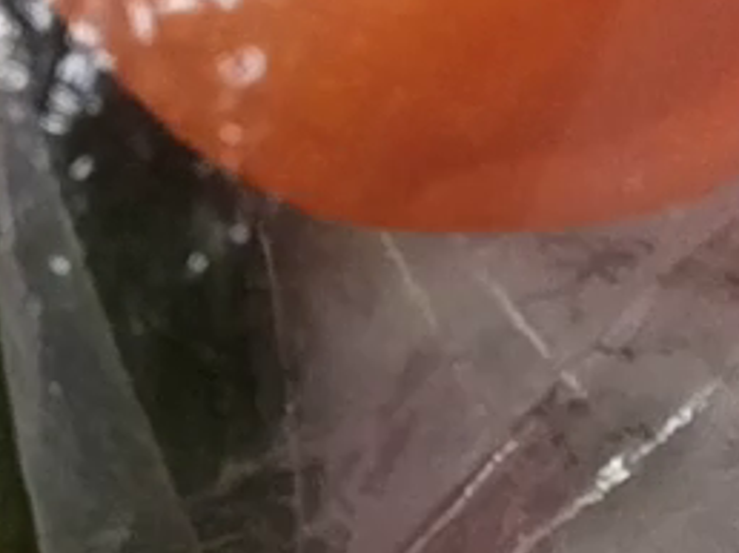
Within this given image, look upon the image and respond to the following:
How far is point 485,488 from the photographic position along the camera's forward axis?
0.104m

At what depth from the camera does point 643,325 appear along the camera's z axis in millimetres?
94

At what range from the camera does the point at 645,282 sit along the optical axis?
94 millimetres

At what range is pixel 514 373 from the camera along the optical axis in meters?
0.102

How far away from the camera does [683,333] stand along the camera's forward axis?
0.092 m

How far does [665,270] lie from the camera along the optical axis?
93 mm

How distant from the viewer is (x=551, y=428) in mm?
100

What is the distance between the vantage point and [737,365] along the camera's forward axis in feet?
0.290
